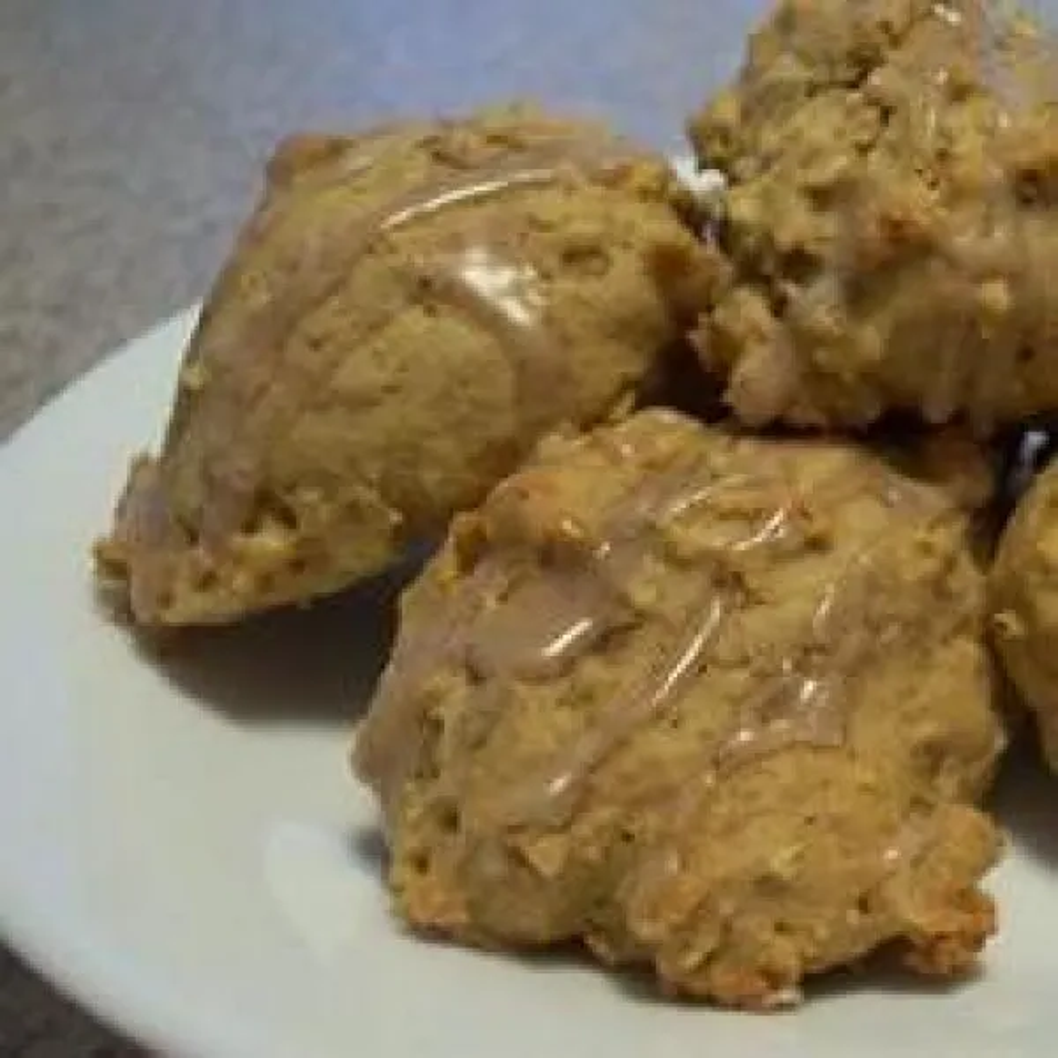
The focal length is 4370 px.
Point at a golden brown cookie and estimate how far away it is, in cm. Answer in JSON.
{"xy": [693, 713], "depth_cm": 41.5}
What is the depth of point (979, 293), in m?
0.430
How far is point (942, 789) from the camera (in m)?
0.426
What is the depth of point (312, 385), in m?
0.448
